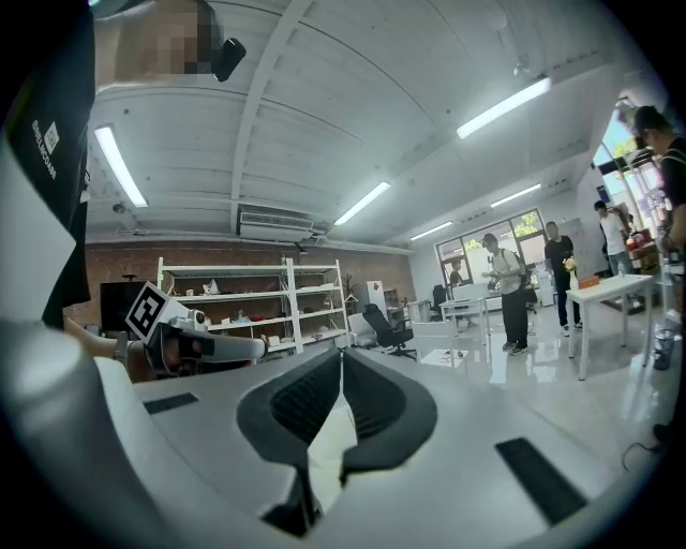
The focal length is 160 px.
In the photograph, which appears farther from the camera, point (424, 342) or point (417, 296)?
point (417, 296)

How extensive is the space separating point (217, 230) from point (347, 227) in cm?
284.5

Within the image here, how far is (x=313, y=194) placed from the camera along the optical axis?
8.000ft

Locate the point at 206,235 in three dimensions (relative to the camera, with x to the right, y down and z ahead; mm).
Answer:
(-2512, -664, 2404)

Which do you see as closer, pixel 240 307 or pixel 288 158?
pixel 288 158

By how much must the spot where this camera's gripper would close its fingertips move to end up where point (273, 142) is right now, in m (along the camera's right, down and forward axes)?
(-0.747, -1.447, 1.284)

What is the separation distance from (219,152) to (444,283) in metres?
6.343

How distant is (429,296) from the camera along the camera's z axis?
5.401m

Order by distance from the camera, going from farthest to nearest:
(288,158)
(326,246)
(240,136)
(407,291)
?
(407,291) → (326,246) → (288,158) → (240,136)

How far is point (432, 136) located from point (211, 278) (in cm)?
393.5

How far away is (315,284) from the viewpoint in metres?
3.565

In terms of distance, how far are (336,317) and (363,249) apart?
6.674 feet

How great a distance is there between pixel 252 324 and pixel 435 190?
3.880 m

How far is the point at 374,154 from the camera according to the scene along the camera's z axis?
180.3 centimetres

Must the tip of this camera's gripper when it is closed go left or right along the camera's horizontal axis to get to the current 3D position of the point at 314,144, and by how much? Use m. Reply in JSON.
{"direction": "left", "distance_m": 0.324}

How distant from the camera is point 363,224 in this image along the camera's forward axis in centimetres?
377.0

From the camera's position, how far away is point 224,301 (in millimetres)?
2445

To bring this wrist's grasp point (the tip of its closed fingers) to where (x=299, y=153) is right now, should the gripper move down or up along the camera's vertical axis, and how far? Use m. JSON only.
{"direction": "up", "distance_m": 1.442}

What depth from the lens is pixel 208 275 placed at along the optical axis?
2285 mm

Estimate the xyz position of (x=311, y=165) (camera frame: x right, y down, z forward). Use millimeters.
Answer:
(-419, -1360, 1844)

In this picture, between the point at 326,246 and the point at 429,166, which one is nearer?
the point at 429,166

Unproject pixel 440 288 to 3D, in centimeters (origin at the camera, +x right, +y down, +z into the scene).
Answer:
(319.8, 57.6, 494.2)

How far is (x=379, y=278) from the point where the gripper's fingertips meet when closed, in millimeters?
4852

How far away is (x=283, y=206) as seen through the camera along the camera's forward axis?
96.64 inches

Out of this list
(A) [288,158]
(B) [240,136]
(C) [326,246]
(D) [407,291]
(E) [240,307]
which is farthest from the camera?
(D) [407,291]

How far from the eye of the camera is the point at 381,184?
1.876 m

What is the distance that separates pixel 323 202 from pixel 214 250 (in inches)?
86.65
